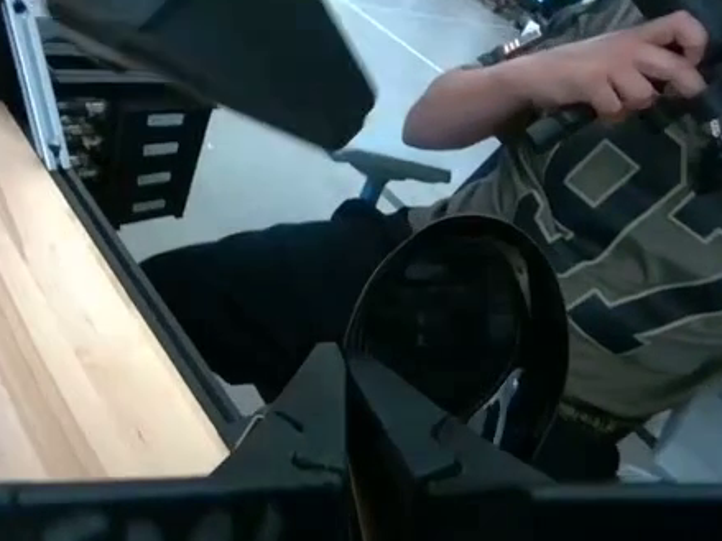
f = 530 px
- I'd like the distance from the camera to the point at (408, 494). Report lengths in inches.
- It's roughly 2.6 in from the lens.
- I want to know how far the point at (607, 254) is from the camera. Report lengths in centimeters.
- 61.1 cm from the camera.
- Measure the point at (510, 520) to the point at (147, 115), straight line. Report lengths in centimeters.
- I get 61.3 cm.
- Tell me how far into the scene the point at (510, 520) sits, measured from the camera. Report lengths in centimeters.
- The depth is 4.2 cm.
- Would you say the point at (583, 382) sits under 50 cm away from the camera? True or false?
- false
